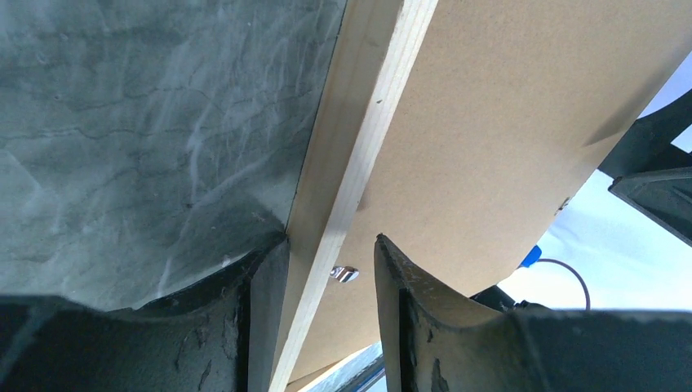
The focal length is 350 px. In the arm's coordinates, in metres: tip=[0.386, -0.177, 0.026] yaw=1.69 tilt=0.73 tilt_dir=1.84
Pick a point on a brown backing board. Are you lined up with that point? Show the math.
Brown backing board: at (539, 73)
Where the gripper would land if it went straight down: (330, 239)
Error right in the image ≈ 0.131 m
Error up in the image ≈ 0.037 m
Image right, in the arm's axes = (cos(yaw), sin(yaw)) = (cos(1.69), sin(1.69)) = (-0.119, 0.993)
Image up, in the arm's axes = (-sin(yaw), cos(yaw)) = (-0.993, -0.119)
Move = error right * image right + error up * image up = 0.131 * (-0.119, 0.993) + 0.037 * (-0.993, -0.119) = (-0.052, 0.126) m
Goal = tip + move = (0.386, -0.177) + (-0.052, 0.126) = (0.334, -0.051) m
Distance to move = sqrt((-0.052)^2 + 0.126^2) = 0.136 m
Lined up (within 0.02 m)? 0.136 >= 0.02, so no
